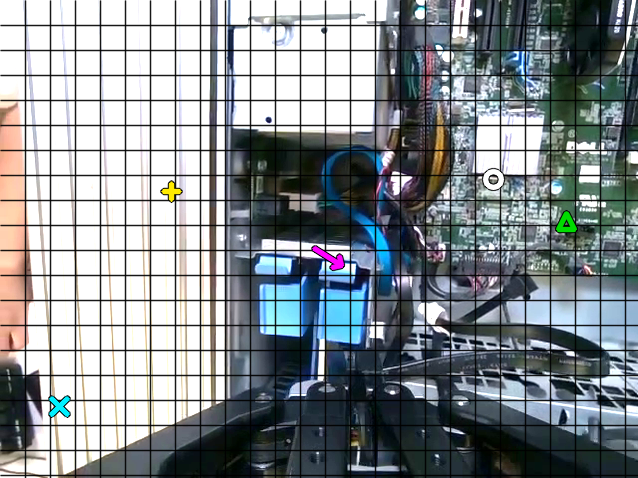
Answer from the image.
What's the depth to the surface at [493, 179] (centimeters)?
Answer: 29.0
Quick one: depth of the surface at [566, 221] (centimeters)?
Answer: 28.6
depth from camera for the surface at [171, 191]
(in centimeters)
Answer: 36.5
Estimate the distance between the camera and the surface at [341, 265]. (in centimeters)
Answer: 18.5
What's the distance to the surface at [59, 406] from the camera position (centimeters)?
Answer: 43.4
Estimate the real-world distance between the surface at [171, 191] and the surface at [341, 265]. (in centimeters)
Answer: 24.0
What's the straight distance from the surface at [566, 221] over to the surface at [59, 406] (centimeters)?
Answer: 53.2
